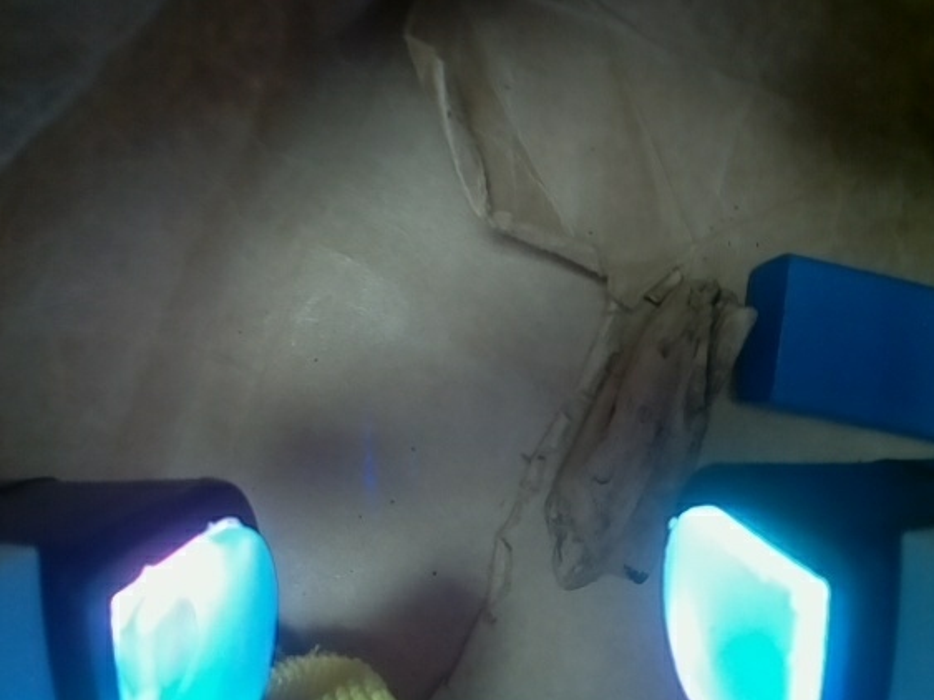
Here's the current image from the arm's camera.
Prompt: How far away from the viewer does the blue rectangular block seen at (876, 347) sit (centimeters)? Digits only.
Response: 9.9

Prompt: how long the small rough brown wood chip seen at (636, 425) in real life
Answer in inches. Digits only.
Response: 2.6

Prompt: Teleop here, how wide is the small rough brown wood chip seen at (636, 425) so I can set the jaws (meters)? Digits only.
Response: 0.022

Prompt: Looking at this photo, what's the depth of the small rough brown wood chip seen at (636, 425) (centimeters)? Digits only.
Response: 9.7

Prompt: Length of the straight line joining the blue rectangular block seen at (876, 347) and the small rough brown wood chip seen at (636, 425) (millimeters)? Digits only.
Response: 50

